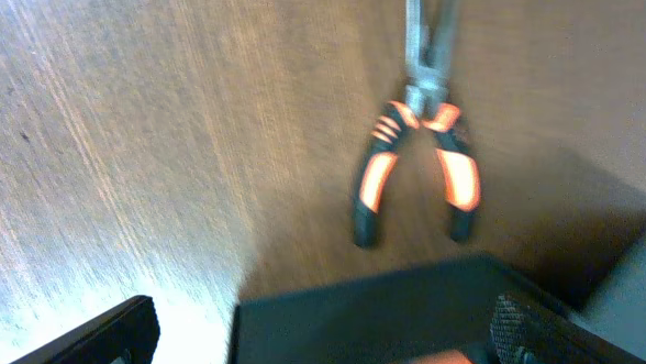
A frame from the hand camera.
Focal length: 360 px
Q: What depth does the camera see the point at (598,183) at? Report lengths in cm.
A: about 26.3 cm
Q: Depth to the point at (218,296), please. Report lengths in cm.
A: about 23.3 cm
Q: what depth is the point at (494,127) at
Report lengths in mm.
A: about 238 mm
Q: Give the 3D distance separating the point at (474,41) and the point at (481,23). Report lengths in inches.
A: about 0.4 in
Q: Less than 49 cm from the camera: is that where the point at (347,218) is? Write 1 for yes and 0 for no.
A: 1
